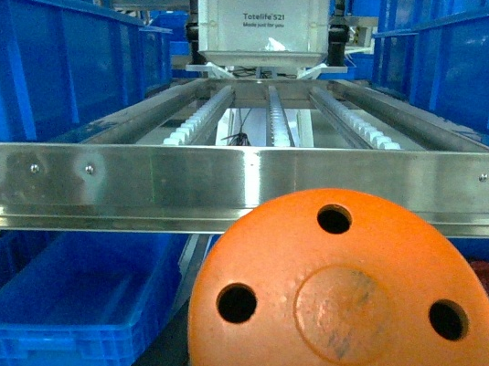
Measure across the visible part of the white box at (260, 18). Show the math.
Physical size ≈ 36.0 cm
Edge pixels: (198, 18), (328, 18)
Size in the image = 328 − 198 = 130 px
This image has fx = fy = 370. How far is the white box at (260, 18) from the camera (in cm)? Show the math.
Depth = focal length × physical size / size in the image = 370 × 36.0 / 130 = 102.5 cm
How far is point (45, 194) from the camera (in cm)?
37.5
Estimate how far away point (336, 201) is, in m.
0.08
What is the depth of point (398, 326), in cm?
6.6
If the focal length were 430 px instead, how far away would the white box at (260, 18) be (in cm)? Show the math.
Depth = focal length × physical size / size in the image = 430 × 36.0 / 130 = 119.1 cm
